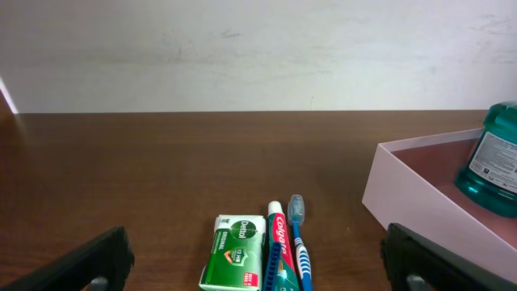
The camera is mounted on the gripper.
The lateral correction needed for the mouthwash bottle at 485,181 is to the right.
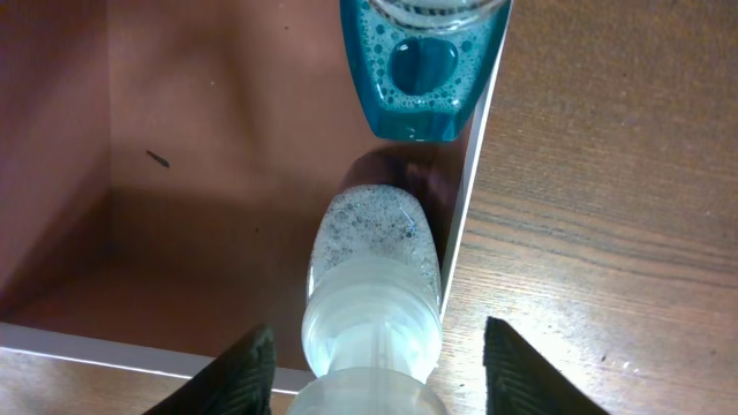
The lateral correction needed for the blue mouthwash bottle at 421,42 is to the right.
